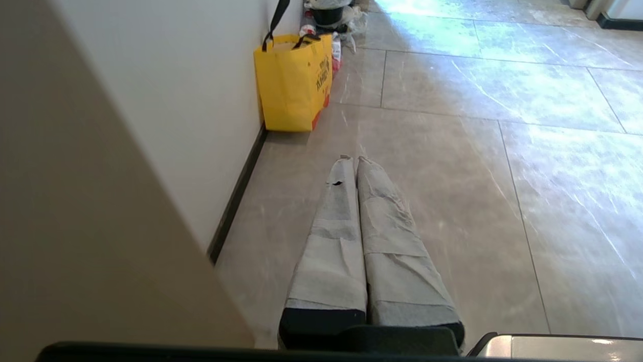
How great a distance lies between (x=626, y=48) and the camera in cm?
146.9

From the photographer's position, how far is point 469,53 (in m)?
1.455

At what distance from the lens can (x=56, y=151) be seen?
0.199 m

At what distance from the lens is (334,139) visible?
43.60 inches

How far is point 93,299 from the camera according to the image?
0.796 feet

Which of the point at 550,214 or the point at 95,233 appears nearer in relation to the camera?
the point at 95,233

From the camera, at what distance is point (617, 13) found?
5.112ft

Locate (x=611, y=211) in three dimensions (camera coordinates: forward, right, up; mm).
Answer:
(908, 802, -85)

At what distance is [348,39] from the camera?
147.9 cm

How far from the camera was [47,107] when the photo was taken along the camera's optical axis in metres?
0.190

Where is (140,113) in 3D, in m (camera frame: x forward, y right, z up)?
(0.515, -0.282, 0.105)

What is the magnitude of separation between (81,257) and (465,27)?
1.814 m

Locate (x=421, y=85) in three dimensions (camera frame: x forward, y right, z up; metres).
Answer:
(1.302, 0.389, 0.373)

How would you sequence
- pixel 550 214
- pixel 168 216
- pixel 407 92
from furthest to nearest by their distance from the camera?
pixel 407 92, pixel 550 214, pixel 168 216

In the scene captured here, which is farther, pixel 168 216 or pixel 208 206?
pixel 208 206

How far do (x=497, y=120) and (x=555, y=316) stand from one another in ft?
2.225

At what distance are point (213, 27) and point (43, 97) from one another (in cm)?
58.7

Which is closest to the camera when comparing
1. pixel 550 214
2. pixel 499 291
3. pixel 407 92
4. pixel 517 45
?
pixel 499 291

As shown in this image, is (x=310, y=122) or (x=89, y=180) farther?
(x=310, y=122)

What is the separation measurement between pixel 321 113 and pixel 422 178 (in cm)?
43.5

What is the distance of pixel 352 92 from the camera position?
127.7cm

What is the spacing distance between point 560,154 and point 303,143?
0.828 m

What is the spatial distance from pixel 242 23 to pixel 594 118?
122.5 cm
